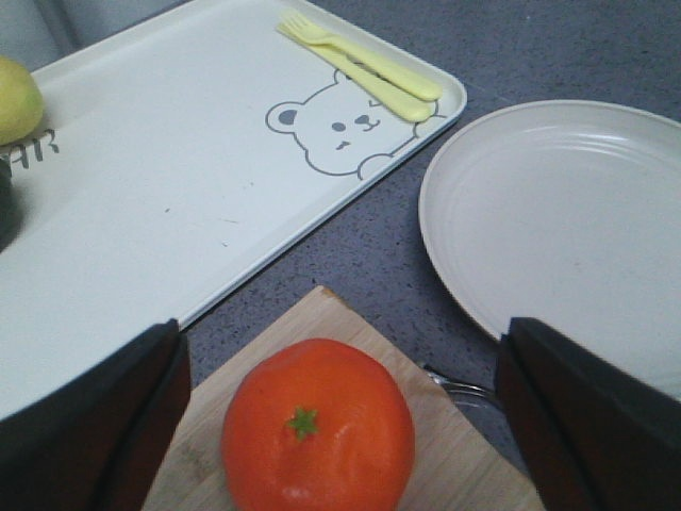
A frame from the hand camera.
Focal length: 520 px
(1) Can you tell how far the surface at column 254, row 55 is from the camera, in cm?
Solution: 42.3 cm
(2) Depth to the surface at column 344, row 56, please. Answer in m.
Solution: 0.413 m
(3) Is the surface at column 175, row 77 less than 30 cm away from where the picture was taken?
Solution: no
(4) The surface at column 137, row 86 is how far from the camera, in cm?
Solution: 39.5 cm
